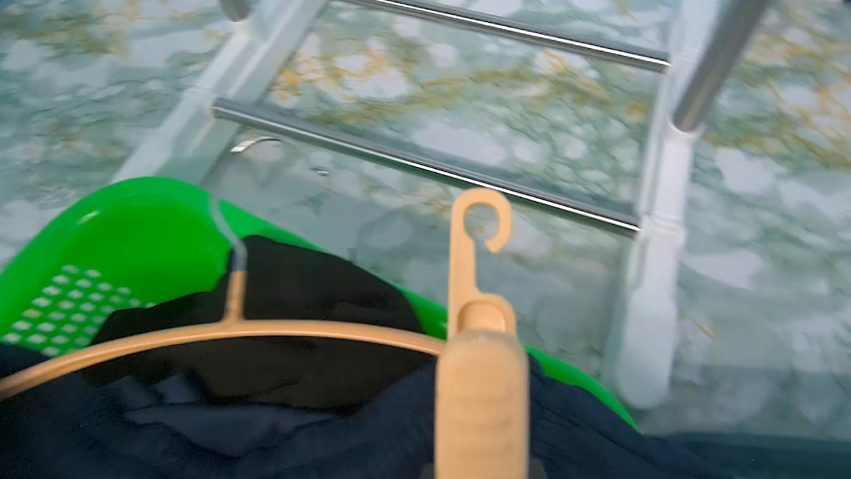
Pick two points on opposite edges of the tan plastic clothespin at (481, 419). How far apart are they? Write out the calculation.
Actual size: about 1.4 cm
Endpoints: (435, 419), (528, 419)
Apparent size = 528 - 435 = 93 px
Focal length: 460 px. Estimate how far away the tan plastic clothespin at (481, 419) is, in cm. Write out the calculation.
Distance from the camera = focal length * actual size / apparent size = 460 * 1.4 / 93 = 6.9 cm
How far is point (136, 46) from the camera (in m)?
0.493
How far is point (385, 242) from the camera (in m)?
0.379
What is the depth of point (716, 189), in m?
0.386
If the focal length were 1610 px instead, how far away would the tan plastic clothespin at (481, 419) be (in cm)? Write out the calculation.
Distance from the camera = focal length * actual size / apparent size = 1610 * 1.4 / 93 = 24.2 cm
